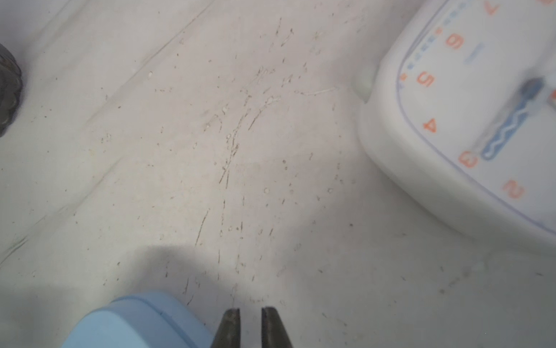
In this photo, of the spot at pixel (53, 286) and the spot at pixel (513, 73), the more distant one is the spot at pixel (53, 286).
Looking through the camera, the spot at pixel (309, 238) is about 12.9 cm away.
The range from the camera to the spot at pixel (19, 161) is 18.5 cm.
Along the camera's viewing axis, the spot at pixel (437, 237) is 12.0 cm out.
The distance between the lens and the spot at pixel (476, 128) is 9.2 cm.
The spot at pixel (513, 73) and the spot at pixel (476, 128) sit about 2.0 cm from each other.
From the viewpoint of this photo, the spot at pixel (144, 309) is 10.7 cm away.
